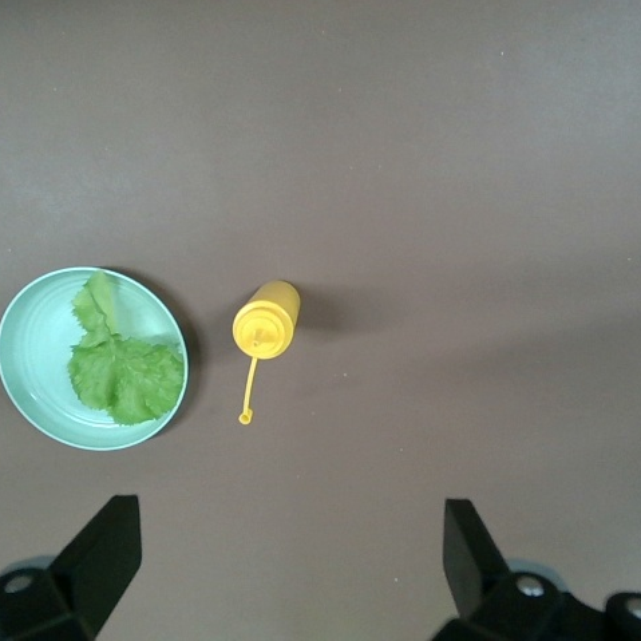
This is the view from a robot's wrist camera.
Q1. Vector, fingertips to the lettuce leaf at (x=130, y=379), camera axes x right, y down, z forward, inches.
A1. (-8.0, 0.0, 15.2)

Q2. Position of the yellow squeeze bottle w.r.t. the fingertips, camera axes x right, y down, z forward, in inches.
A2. (-1.6, -2.2, 9.4)

